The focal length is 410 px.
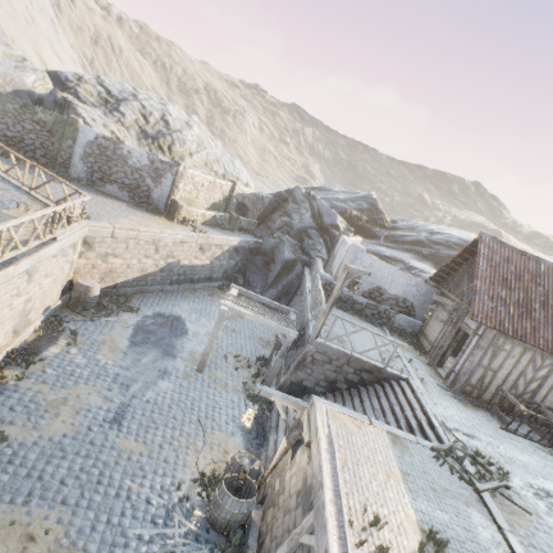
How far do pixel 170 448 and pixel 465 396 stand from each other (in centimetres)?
1136

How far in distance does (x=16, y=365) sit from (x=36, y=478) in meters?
4.53

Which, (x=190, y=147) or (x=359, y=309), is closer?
(x=359, y=309)

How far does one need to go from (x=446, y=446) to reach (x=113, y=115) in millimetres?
29807

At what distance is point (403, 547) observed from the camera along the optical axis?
266 inches

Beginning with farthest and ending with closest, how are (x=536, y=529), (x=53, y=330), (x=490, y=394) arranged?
(x=490, y=394) > (x=53, y=330) > (x=536, y=529)

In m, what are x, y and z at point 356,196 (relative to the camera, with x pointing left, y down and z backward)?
(-7.13, -6.98, -37.45)

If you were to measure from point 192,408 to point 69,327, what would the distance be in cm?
591

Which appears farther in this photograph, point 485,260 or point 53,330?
point 485,260

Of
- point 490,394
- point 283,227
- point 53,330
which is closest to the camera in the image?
point 53,330

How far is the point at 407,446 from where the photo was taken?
33.7ft

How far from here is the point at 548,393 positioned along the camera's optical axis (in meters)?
15.6

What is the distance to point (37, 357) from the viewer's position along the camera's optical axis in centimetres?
1294

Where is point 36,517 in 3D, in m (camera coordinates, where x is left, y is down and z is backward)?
(4.95, 4.98, -7.98)

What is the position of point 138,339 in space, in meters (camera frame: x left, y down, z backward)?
(5.65, 2.64, -16.61)

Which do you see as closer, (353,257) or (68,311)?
(68,311)

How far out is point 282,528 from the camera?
27.4 feet

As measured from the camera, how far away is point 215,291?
26.5 metres

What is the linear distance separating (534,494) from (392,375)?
579cm

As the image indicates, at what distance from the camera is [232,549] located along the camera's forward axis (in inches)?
349

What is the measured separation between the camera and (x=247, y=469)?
38.9 ft

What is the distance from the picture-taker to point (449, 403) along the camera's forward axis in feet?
47.6

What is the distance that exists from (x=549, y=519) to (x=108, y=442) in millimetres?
11505
